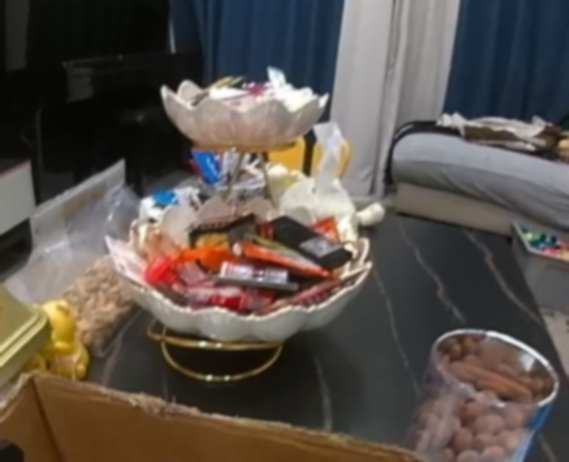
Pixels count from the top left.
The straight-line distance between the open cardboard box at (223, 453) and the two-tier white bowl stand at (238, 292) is 23.5cm.
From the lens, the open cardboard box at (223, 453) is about 22.8cm away.
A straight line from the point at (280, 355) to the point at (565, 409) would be 34.7cm long.
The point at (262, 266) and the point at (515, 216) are 154.5cm apart.
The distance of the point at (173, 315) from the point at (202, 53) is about 241.5cm.
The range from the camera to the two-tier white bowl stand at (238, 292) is 45.5cm.
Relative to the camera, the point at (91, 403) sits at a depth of 23.7cm.
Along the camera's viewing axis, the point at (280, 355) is 52.4cm out.
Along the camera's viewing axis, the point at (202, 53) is 253.5cm out.
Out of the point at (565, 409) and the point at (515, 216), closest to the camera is the point at (565, 409).
